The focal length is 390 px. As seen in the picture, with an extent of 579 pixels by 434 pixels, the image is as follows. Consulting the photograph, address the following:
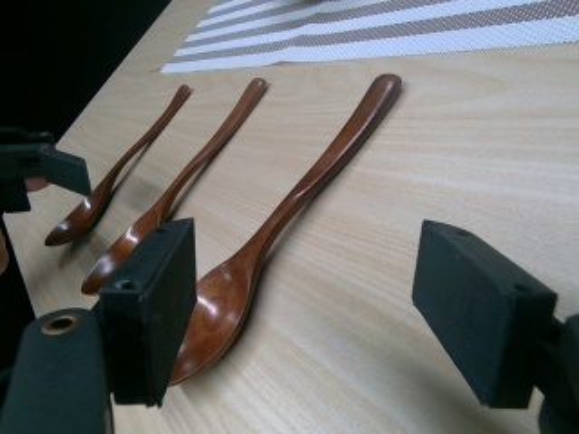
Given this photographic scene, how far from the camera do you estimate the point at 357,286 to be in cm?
15.2

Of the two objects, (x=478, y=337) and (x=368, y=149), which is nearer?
(x=478, y=337)

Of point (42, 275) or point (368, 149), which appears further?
point (42, 275)

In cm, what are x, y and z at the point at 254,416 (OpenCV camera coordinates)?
(-1.3, 7.5, 14.7)

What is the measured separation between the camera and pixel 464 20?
0.196 meters

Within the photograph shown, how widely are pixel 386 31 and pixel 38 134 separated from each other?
242 mm

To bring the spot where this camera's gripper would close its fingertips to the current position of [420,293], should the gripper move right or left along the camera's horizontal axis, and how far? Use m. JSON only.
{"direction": "right", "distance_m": 0.030}

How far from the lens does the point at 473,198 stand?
14.4cm

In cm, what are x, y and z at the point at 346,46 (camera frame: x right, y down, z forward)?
(3.5, -10.6, 24.6)

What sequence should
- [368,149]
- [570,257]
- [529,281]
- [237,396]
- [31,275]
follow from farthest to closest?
[31,275] > [368,149] > [237,396] > [570,257] > [529,281]

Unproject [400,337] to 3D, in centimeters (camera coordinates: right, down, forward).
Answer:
(3.7, 4.0, 13.2)

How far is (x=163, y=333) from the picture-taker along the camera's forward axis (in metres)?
0.075

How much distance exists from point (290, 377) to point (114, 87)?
521mm

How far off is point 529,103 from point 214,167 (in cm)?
17.7

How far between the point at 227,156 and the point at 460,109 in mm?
145

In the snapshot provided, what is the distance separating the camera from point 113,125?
448mm

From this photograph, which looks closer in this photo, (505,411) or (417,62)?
(505,411)

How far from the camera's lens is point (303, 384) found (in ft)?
0.469

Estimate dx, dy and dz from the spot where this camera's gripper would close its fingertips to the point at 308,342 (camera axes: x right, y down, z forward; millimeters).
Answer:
(5, 42, 38)

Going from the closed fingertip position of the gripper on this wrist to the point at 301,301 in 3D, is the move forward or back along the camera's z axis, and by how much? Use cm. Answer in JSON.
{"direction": "forward", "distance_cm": 5.0}

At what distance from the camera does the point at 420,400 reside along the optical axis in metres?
0.119

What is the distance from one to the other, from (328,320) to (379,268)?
0.028 metres

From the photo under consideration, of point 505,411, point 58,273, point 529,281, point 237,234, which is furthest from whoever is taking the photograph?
point 58,273

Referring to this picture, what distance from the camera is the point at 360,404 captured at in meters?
0.128

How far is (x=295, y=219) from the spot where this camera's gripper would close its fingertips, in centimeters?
7.7

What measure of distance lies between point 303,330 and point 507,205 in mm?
85

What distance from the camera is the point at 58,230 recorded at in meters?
0.316
